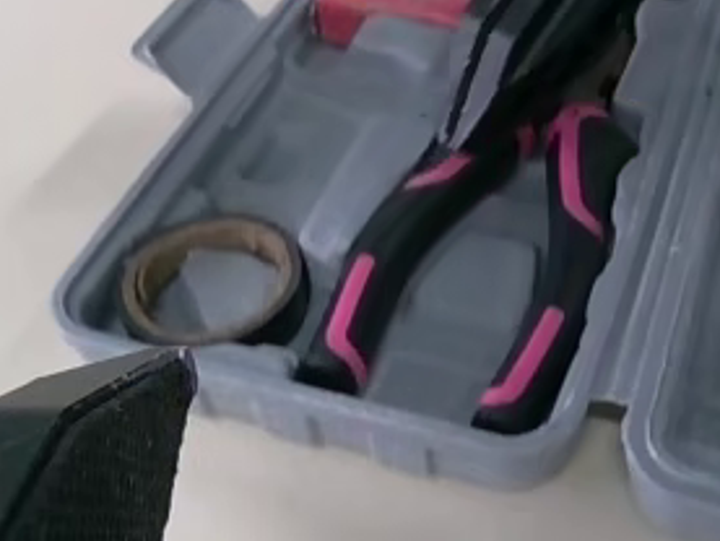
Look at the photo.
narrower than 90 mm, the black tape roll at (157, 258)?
Yes.

